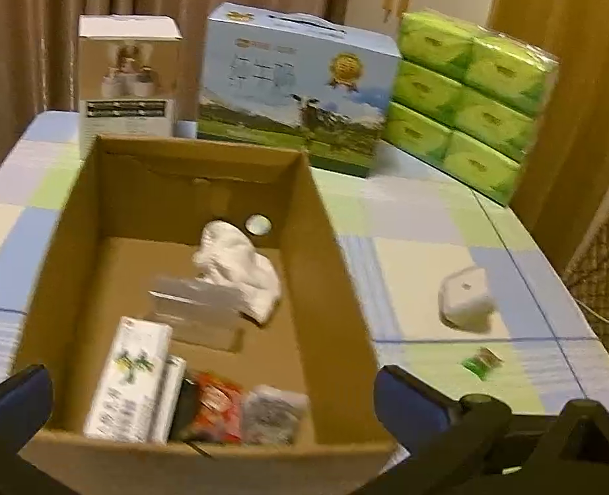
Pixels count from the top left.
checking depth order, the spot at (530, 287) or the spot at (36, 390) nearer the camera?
The spot at (36, 390)
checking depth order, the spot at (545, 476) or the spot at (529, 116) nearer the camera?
The spot at (545, 476)
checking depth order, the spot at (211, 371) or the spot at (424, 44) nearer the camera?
The spot at (211, 371)
